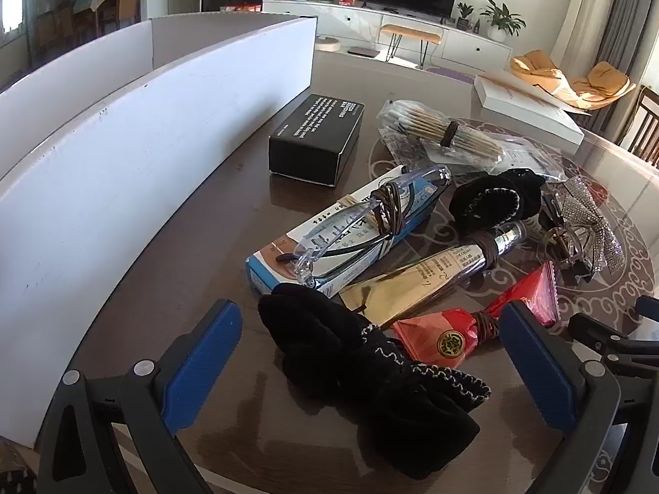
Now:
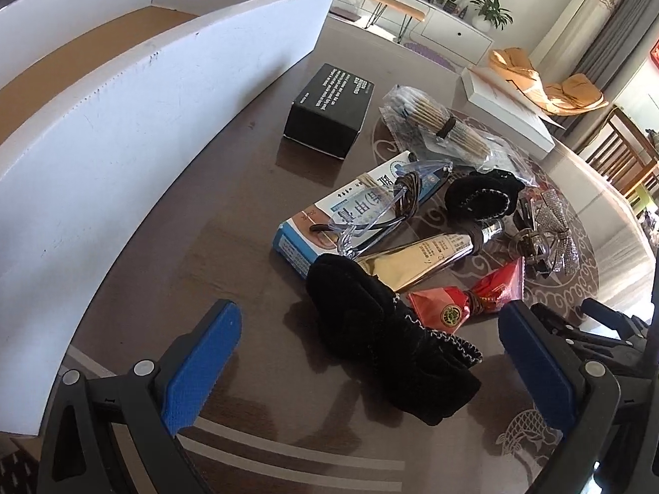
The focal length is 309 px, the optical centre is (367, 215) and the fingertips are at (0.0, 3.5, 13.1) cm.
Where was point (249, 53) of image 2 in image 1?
[220, 97]
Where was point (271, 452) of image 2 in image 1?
out of view
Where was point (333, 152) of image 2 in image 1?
[321, 180]
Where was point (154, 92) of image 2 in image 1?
[115, 145]
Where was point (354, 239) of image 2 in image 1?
[318, 264]
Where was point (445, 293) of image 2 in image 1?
[442, 317]
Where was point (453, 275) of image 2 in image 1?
[467, 295]
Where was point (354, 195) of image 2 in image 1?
[332, 220]
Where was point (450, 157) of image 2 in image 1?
[457, 164]
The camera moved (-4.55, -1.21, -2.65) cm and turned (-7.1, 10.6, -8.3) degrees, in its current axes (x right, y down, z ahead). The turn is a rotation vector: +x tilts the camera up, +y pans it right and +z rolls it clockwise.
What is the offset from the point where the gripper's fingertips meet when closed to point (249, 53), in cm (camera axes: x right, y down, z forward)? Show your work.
In image 1: (220, 97)
Lens distortion: large, but it has little effect on this depth
With the camera's turn undone = (220, 97) rotated by (7.1, -10.6, 8.3) degrees = (155, 5)
Disparity in x = 155 - 249 = -94 px
Pixels from centre = 155 - 367 = -212 px
Depth = (focal length * move right - pixels from centre * move ahead) / disparity = (309 * (-4.55) - (-212) * (-2.65)) / (-94) = (-1405.95 - 561.8) / (-94) = -1967.75 / (-94) = 20.9 cm
Right of the camera ~ -9.5 cm
Down from the camera ~ -12.9 cm
From the fingertips = (right, down, depth) - fingertips = (-9.5, -12.9, 20.9) - (0.0, 3.5, 13.1) = (-9.5, -16.4, 7.8) cm
Between the fingers? no
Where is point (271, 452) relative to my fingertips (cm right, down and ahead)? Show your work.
In image 1: out of view, so can't triangulate
Depth ~ 11.5 cm
Right of the camera ~ -4.8 cm
Down from the camera ~ 11.9 cm
From the fingertips = (right, down, depth) - fingertips = (-4.8, 11.9, 11.5) - (0.0, 3.5, 13.1) = (-4.8, 8.4, -1.6) cm
Between the fingers? no
